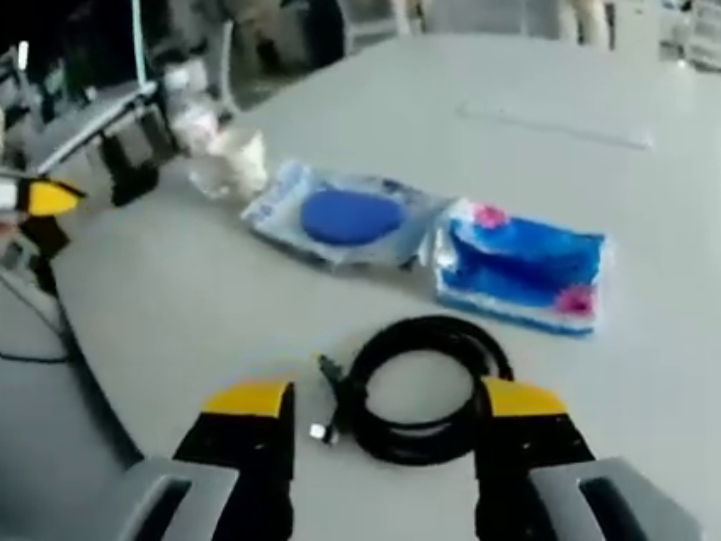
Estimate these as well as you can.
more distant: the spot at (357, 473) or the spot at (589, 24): spot at (589, 24)
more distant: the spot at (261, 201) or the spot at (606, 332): spot at (261, 201)
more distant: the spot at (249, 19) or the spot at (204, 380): spot at (249, 19)
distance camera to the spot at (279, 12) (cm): 329.1
